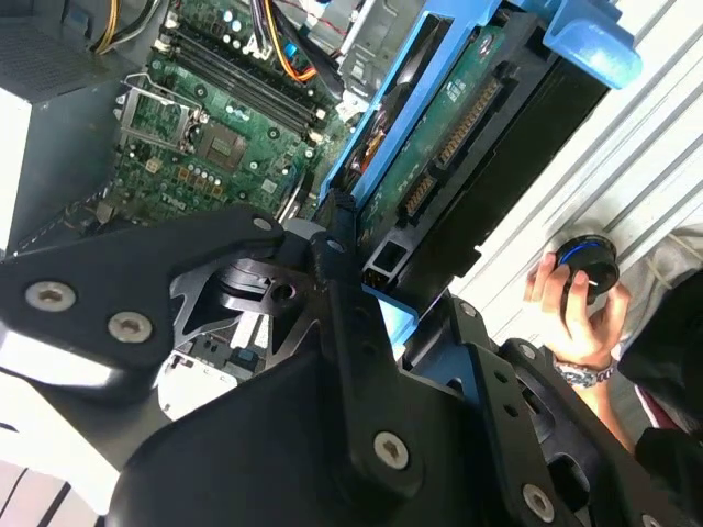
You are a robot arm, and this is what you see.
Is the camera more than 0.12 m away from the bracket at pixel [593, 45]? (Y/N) N.
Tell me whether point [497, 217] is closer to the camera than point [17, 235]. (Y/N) Y.
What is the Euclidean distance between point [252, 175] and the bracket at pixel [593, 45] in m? 0.386 m.
